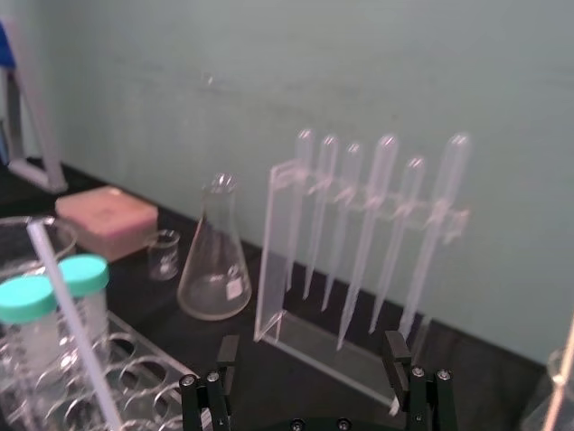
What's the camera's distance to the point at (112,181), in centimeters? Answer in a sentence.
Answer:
Looking through the camera, the point at (112,181) is about 120.5 centimeters away.
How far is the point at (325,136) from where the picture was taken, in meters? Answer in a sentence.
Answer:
From where the picture was taken, the point at (325,136) is about 0.727 meters away.
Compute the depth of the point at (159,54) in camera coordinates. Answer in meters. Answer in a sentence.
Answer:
In camera coordinates, the point at (159,54) has a depth of 0.903 meters.
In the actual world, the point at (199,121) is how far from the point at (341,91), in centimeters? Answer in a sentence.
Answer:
Measured point to point, the point at (199,121) and the point at (341,91) are 39.3 centimeters apart.
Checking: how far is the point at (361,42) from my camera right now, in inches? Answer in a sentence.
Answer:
Seen from the camera, the point at (361,42) lies at a depth of 24.9 inches.
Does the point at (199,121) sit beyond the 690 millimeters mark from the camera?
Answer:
Yes
